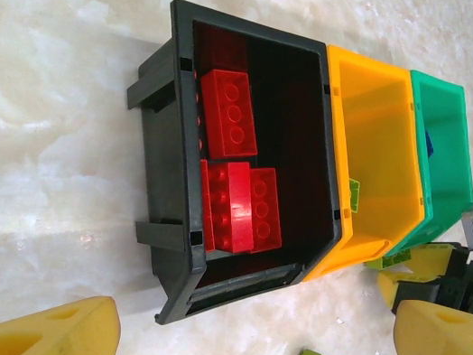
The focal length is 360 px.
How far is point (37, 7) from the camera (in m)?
0.212
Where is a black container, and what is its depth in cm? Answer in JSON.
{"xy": [284, 64], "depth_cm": 24.9}
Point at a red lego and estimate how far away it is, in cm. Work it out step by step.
Position in the image: (225, 88)
Opposite edges: (223, 70), (233, 156)
Apparent span = sqrt((233 - 223)^2 + (156 - 70)^2) = 87 px
Real span ≈ 5.9 cm
Depth = focal length * real span / apparent span = 360 * 5.9 / 87 = 24.4 cm
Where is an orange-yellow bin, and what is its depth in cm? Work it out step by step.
Position in the image: (373, 105)
Opposite edges: (363, 262), (382, 63)
Apparent span = sqrt((382 - 363)^2 + (262 - 63)^2) = 200 px
Real span ≈ 17.2 cm
Depth = focal length * real span / apparent span = 360 * 17.2 / 200 = 31.0 cm
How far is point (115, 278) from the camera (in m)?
0.231
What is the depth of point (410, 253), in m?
0.421
